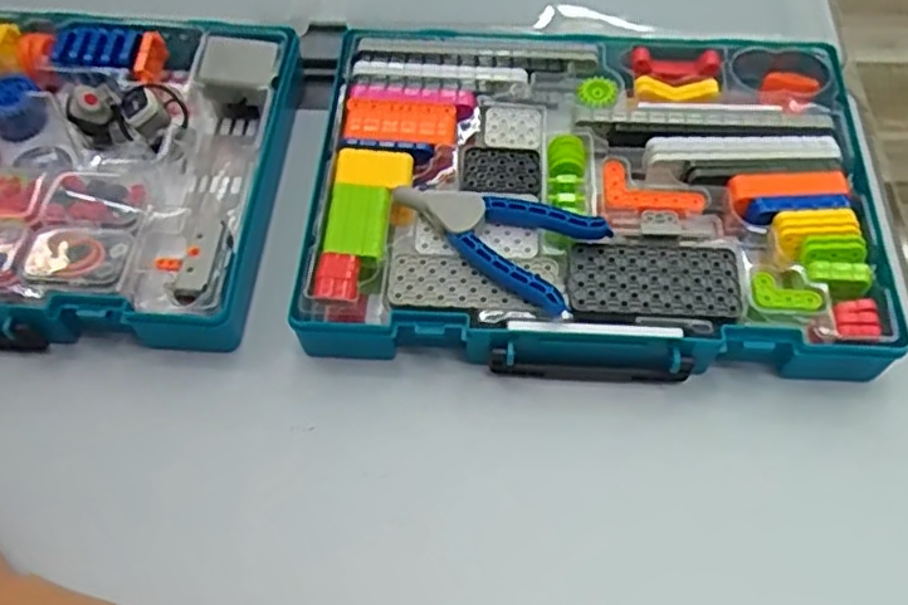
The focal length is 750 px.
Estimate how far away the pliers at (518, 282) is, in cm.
47.0
